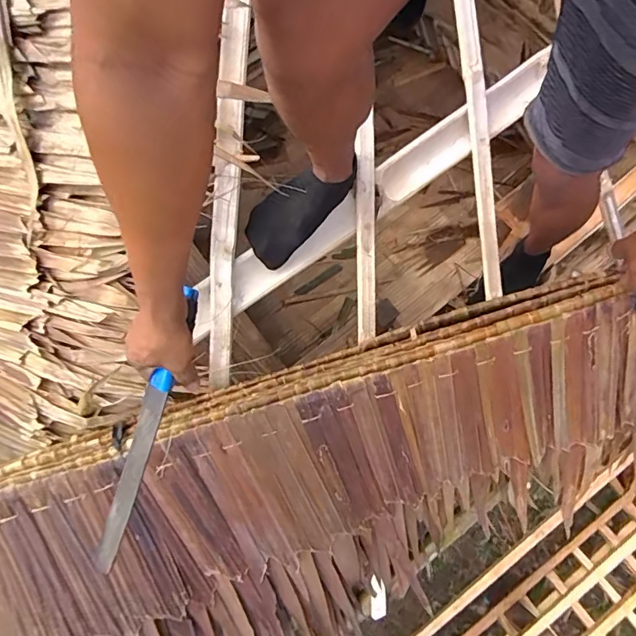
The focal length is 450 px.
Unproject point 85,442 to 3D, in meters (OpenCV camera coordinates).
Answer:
(-0.364, 0.198, 0.726)

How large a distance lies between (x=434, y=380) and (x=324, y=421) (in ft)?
0.548

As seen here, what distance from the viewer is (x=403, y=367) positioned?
2.030ft

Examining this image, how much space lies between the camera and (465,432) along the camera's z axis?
0.709 m

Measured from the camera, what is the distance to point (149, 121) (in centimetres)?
30.8

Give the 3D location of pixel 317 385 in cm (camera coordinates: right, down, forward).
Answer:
(0.1, 9.5, 63.0)

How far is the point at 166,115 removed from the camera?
1.014 feet

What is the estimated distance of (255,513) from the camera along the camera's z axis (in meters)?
0.708

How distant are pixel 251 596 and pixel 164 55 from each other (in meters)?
0.826

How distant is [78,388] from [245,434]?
0.901ft

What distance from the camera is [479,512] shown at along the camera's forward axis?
903mm

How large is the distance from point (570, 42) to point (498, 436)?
0.555 metres

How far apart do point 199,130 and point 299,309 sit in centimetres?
258.6

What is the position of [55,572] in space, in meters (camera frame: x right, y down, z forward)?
(-0.405, 0.395, 0.708)

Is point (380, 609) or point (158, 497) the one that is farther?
point (380, 609)

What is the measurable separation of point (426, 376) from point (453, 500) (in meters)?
0.337

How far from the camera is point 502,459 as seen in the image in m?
0.761

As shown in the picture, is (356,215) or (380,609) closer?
(356,215)

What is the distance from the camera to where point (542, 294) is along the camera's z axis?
0.634 m

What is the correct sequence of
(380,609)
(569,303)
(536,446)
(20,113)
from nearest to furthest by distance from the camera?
(569,303), (20,113), (536,446), (380,609)

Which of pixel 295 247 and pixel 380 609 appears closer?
pixel 295 247

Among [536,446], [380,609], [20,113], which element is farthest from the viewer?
[380,609]

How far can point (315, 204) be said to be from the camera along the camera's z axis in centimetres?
70.5
